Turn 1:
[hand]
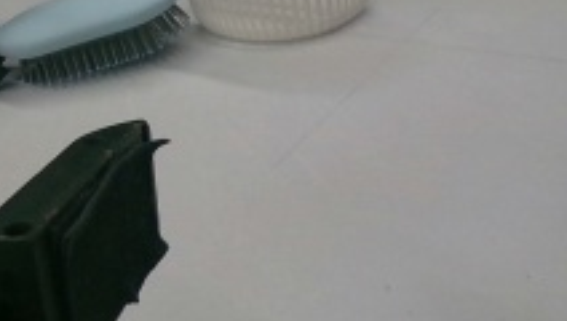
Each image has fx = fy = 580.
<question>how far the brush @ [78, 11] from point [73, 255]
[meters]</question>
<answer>0.310</answer>
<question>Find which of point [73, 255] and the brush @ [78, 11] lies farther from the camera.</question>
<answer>brush @ [78, 11]</answer>
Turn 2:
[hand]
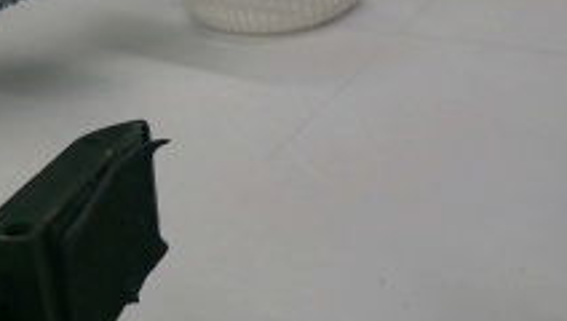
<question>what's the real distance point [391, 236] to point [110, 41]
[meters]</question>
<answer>0.268</answer>
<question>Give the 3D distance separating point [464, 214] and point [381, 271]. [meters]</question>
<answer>0.040</answer>
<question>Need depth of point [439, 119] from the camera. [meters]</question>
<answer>0.259</answer>
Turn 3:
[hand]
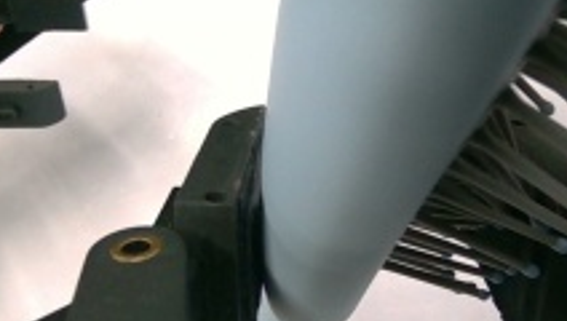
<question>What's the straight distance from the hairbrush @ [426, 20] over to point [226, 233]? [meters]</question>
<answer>0.042</answer>
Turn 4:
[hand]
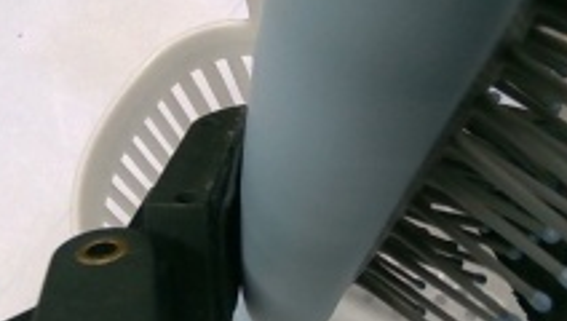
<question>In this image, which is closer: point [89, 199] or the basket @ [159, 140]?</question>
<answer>point [89, 199]</answer>
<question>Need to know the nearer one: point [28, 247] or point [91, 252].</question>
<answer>point [91, 252]</answer>
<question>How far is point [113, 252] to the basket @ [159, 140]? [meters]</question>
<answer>0.115</answer>
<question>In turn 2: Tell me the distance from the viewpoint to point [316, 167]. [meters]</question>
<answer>0.245</answer>
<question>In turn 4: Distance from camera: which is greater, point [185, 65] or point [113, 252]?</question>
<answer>point [185, 65]</answer>
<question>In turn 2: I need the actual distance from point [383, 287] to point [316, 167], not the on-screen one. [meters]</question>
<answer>0.071</answer>
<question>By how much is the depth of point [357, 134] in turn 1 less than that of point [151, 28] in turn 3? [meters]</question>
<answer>0.192</answer>
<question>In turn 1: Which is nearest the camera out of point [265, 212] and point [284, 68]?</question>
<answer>point [265, 212]</answer>
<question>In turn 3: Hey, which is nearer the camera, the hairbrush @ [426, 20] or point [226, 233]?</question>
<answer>hairbrush @ [426, 20]</answer>
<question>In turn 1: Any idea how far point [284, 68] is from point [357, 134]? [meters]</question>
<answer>0.088</answer>
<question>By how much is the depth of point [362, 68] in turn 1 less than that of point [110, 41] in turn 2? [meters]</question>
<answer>0.076</answer>
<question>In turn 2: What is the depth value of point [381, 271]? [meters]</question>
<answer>0.193</answer>
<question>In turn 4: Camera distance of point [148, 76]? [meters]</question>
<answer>0.173</answer>
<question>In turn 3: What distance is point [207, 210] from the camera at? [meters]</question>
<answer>0.078</answer>
